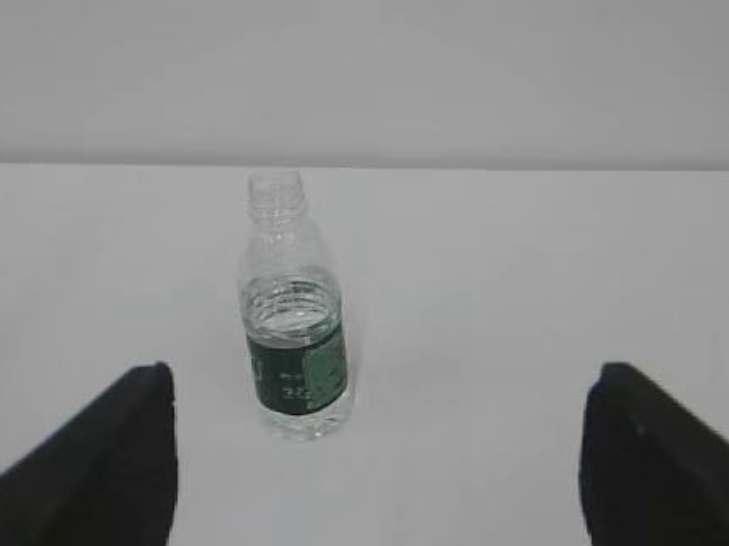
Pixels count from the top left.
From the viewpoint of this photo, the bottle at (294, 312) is 457 millimetres away.
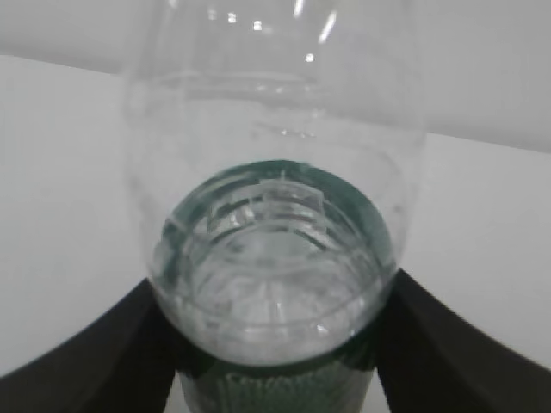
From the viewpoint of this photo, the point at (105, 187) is 229 millimetres away.
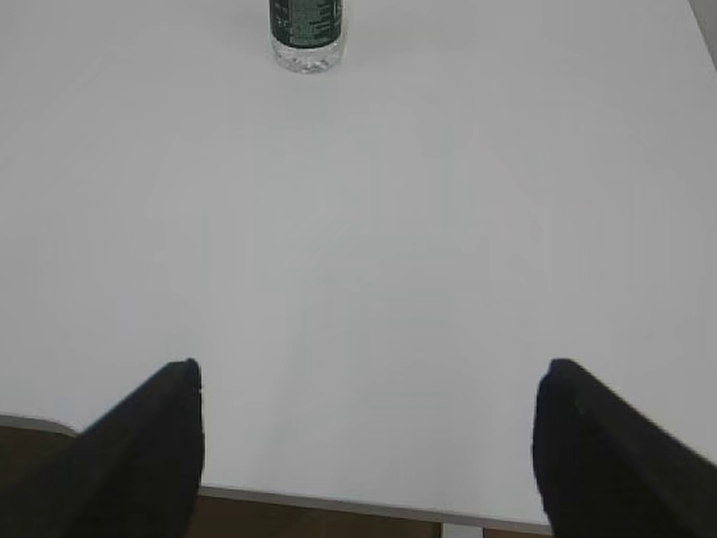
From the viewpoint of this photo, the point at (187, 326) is 387 millimetres away.
